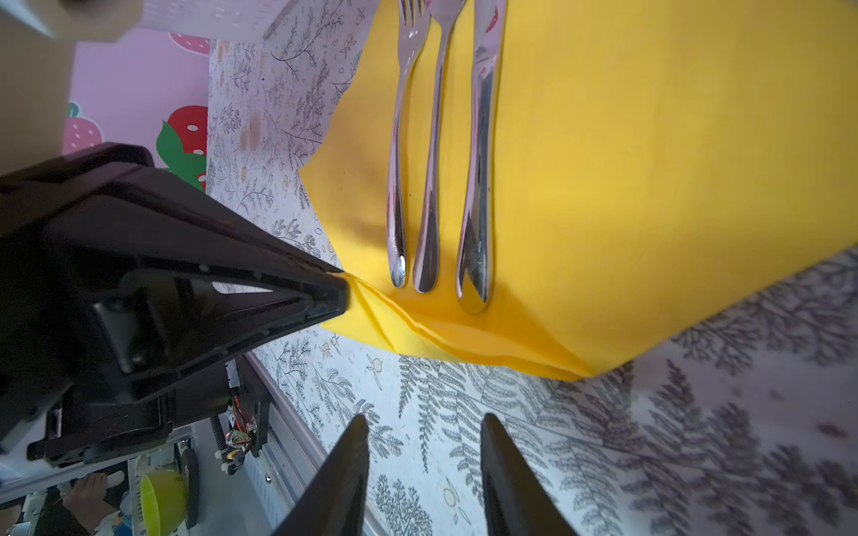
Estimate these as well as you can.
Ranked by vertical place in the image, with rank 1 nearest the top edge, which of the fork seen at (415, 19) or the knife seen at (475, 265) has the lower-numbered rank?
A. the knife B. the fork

B

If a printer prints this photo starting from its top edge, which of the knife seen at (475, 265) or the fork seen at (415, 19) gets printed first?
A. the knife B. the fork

B

